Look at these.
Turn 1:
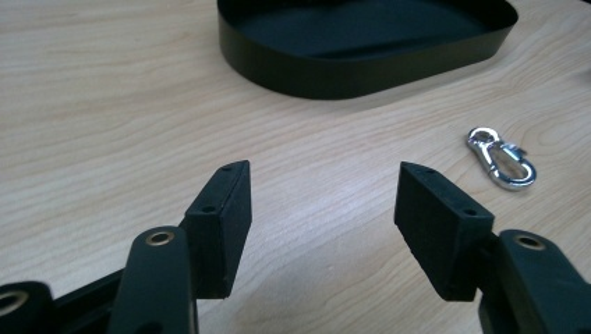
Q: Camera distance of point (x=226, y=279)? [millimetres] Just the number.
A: 74
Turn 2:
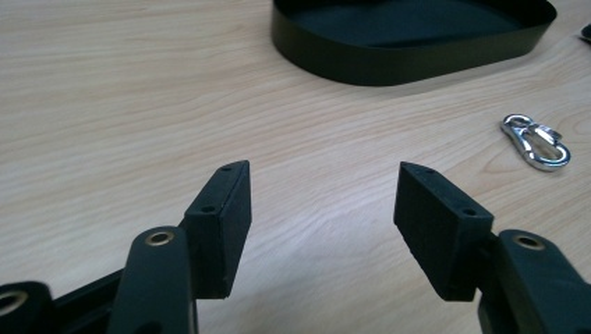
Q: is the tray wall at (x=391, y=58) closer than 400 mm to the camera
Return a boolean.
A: true
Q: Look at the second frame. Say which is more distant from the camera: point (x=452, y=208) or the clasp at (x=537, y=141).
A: clasp at (x=537, y=141)
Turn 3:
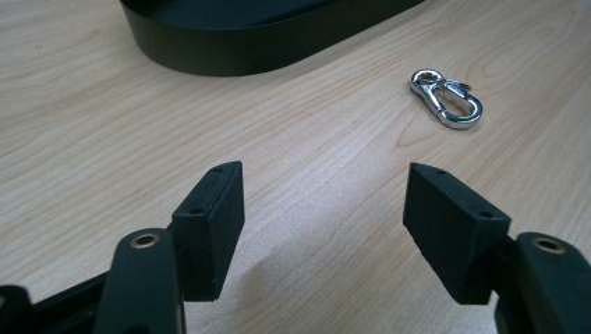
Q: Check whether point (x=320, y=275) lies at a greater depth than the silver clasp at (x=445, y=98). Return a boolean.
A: false
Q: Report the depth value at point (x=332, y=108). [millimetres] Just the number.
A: 177
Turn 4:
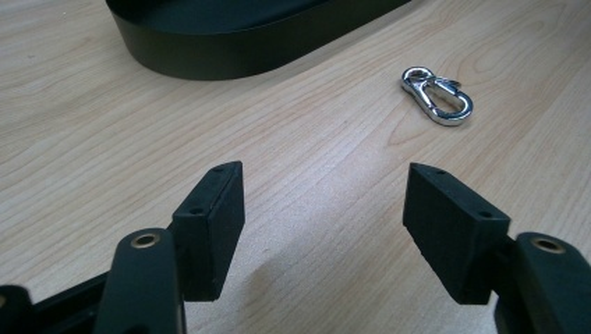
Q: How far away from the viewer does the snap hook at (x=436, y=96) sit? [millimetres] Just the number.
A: 183
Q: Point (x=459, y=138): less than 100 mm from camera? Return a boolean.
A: false
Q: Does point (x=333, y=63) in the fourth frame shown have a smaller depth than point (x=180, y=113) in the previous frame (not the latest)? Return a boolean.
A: false
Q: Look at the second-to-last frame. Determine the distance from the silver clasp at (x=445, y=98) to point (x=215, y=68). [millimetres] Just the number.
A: 143
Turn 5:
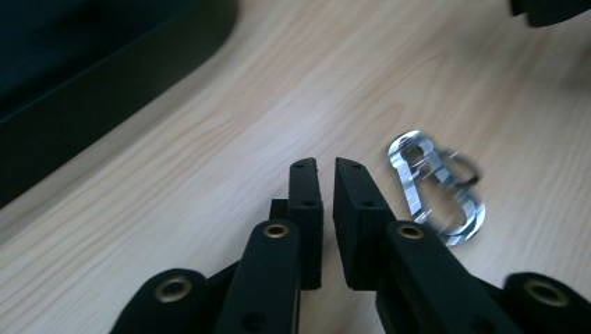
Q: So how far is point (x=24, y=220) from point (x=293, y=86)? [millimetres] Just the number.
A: 126
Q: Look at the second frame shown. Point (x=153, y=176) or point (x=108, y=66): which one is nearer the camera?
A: point (x=153, y=176)
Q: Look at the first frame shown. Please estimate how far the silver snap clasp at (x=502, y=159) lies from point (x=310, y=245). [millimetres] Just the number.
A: 140
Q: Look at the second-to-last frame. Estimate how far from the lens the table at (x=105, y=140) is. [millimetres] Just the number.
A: 162
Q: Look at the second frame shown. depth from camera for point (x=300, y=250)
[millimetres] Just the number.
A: 139
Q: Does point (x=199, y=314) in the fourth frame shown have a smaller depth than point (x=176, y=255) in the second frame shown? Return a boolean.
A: false
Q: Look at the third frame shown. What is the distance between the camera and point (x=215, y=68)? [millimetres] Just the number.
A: 188
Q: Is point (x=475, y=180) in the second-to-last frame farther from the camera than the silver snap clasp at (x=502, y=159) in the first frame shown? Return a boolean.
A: false
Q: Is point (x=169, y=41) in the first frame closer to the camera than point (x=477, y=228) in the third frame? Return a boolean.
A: false
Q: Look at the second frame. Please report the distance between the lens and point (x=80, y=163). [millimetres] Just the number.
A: 160
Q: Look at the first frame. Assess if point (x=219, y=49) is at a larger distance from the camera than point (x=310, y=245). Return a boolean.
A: true
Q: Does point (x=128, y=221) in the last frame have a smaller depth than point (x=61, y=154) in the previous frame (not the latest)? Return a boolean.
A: true
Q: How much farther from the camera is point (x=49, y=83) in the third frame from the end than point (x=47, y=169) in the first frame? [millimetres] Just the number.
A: 36
